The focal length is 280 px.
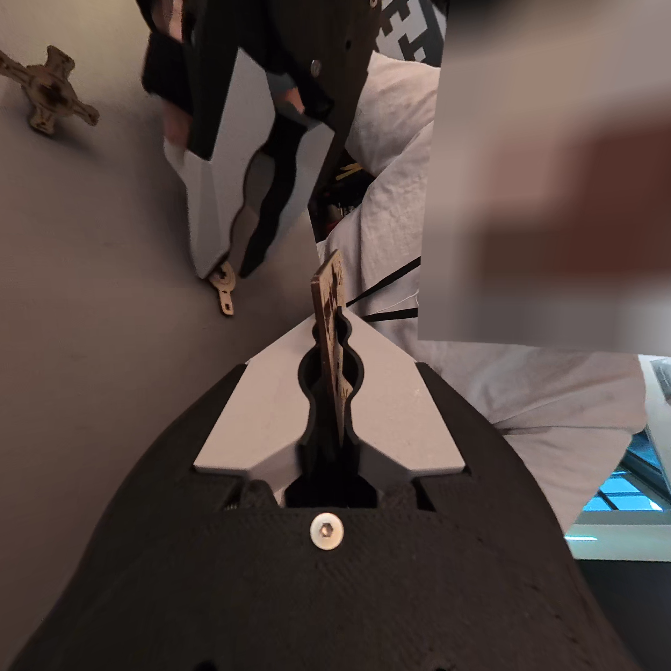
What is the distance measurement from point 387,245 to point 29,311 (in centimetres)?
30.9

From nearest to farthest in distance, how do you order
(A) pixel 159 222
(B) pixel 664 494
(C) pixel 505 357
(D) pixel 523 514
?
1. (D) pixel 523 514
2. (A) pixel 159 222
3. (C) pixel 505 357
4. (B) pixel 664 494

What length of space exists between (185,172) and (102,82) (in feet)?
0.26

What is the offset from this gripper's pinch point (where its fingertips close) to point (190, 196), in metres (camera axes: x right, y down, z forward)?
(-0.067, -0.051, -0.021)

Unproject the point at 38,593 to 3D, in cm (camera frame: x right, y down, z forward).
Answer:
(-8.4, 7.3, 8.0)

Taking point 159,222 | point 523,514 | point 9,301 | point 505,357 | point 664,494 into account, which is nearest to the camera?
point 523,514

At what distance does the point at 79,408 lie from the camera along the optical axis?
0.326 ft

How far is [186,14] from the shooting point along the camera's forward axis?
0.315 feet

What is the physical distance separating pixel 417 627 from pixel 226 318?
0.539 ft

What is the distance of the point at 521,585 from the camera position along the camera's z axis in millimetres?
44

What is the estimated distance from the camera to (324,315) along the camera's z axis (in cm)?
10.5

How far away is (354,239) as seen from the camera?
1.193 ft

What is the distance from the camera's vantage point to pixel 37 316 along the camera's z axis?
97mm

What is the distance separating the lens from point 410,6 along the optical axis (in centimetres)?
55.1

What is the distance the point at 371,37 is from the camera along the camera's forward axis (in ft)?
0.46

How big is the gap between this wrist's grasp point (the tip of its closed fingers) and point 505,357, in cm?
20.2

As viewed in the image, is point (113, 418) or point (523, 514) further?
point (113, 418)

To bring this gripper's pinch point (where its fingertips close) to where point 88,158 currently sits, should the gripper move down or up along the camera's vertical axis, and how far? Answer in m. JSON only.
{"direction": "up", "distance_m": 0.066}

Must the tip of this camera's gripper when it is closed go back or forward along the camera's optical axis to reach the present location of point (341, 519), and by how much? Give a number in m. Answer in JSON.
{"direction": "back", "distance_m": 0.101}

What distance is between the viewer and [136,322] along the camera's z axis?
0.13m

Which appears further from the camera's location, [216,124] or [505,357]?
[505,357]

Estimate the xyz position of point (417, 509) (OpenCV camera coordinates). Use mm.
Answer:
(17, 37, 60)

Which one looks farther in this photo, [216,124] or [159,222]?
[159,222]

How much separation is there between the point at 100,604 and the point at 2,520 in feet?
0.22

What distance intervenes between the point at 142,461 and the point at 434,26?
33.20 inches

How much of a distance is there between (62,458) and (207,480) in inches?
2.67

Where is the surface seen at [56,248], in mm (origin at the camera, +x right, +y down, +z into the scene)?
(-106, -33, 107)
